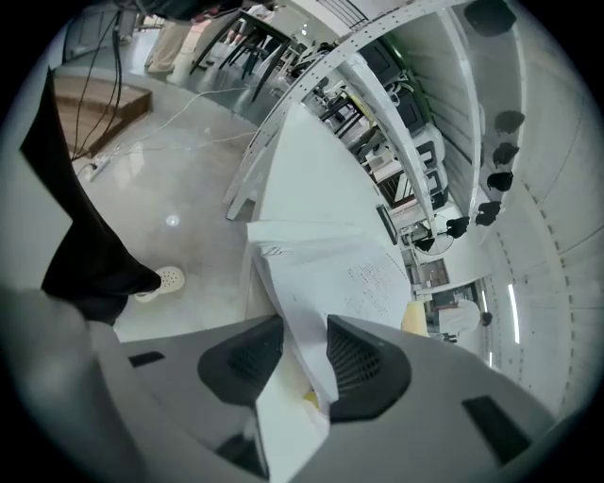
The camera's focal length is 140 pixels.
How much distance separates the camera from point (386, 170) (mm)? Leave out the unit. 3289
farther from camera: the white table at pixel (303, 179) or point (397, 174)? point (397, 174)
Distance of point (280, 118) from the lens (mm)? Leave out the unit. 461
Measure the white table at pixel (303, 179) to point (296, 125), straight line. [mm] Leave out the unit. 205
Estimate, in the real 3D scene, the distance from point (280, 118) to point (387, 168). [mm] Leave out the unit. 3956
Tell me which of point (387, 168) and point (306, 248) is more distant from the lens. point (387, 168)
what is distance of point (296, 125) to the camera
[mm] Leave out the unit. 292
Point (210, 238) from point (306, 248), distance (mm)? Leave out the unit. 798
